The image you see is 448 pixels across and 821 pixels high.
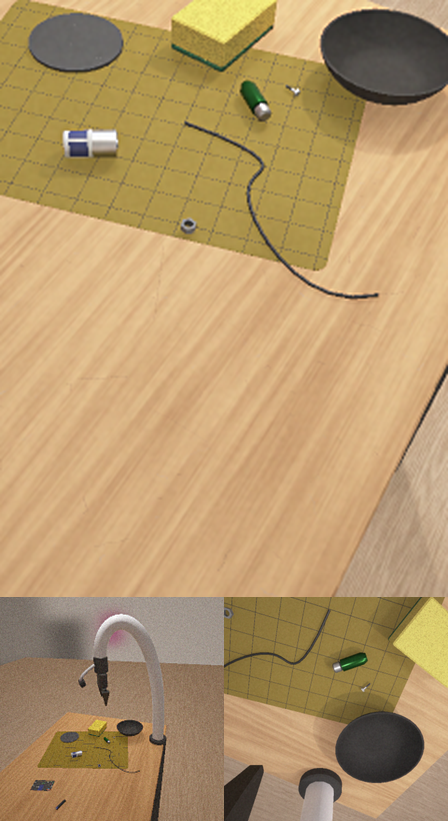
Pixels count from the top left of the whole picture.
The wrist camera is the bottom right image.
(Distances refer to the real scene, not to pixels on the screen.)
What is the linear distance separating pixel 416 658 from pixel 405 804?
1439 millimetres

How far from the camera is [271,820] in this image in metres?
1.59

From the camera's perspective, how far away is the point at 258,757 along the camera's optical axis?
17.09 inches

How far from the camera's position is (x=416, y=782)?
1.38 meters

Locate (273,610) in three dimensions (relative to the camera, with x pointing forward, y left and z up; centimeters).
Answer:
(30.8, 8.8, 14.0)

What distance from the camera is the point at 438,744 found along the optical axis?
40.6 centimetres

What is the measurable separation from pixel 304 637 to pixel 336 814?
4.887ft

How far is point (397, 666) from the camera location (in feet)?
1.11

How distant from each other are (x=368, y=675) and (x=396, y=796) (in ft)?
0.95

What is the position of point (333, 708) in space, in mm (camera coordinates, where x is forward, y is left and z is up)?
(377, 3, 1)

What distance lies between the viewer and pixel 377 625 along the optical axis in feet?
1.02

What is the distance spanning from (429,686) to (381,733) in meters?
0.12

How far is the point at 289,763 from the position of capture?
0.44 meters

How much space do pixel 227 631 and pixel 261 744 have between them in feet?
0.68

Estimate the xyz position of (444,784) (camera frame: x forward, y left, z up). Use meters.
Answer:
(1.378, -0.703, -0.487)

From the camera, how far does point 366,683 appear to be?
13.91 inches

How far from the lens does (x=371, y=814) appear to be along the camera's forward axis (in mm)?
503
